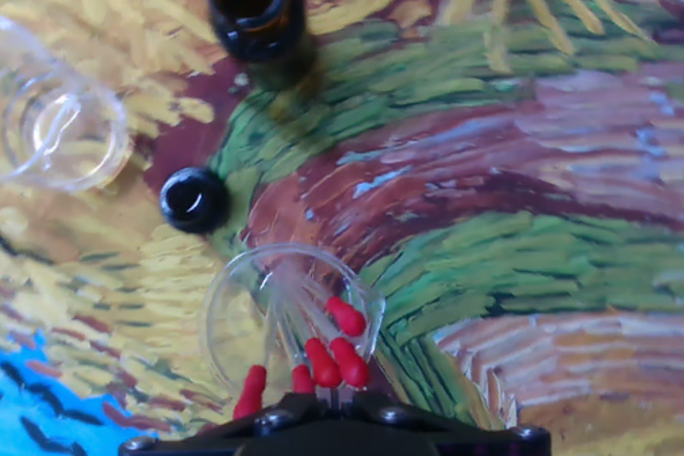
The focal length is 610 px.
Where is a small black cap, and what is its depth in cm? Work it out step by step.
Pixel: (193, 196)
Opposite edges: (160, 200), (229, 200)
Size in the image = 229 - 160 = 69 px
Physical size ~ 4.3 cm
Distance from the camera = focal length * physical size / size in the image = 610 * 4.3 / 69 = 38.0 cm
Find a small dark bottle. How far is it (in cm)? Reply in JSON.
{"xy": [258, 19], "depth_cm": 30.9}
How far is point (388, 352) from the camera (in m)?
0.41
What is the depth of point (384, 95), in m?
0.41
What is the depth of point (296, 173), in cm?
40.7
